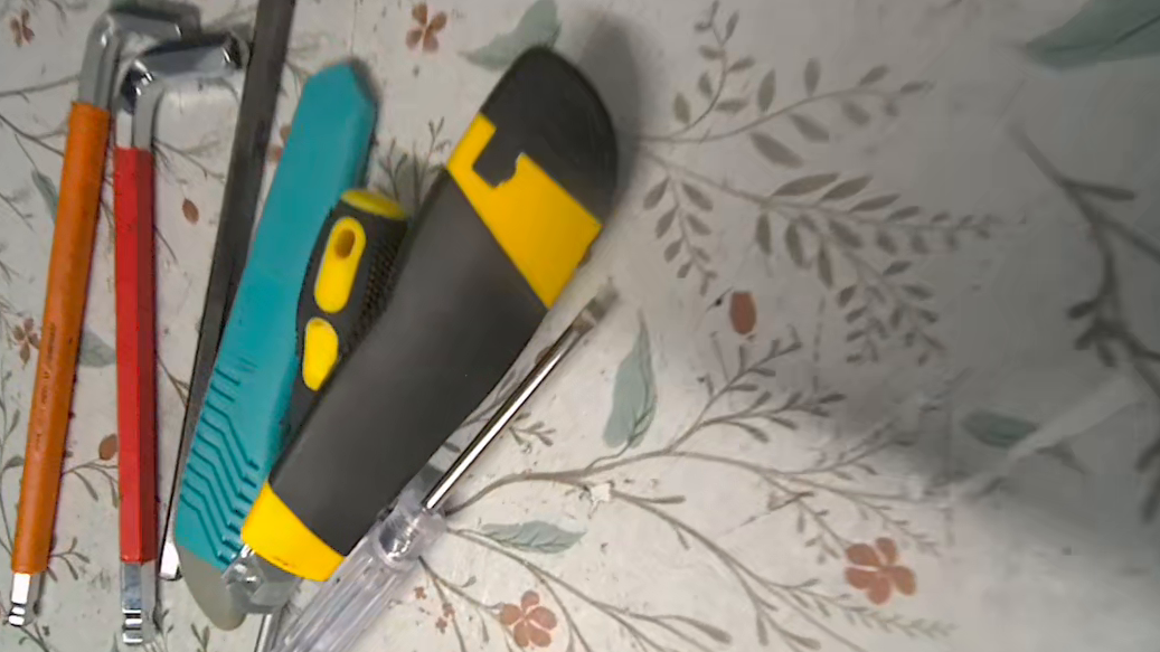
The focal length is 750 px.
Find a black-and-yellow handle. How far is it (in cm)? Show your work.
Location: (511, 217)
Edge pixels: (296, 574), (590, 85)
Apparent size = √((590 − 296)² + (574 − 85)²) = 571 px
Actual size ≈ 14.1 cm
Distance = focal length × actual size ÷ apparent size = 750 × 14.1 ÷ 571 = 18.5 cm
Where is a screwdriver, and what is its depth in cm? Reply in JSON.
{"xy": [326, 627], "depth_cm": 21.6}
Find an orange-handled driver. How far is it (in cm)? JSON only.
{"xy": [116, 26], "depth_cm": 24.0}
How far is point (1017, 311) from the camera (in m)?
0.156
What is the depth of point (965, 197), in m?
0.158
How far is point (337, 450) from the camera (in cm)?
19.6
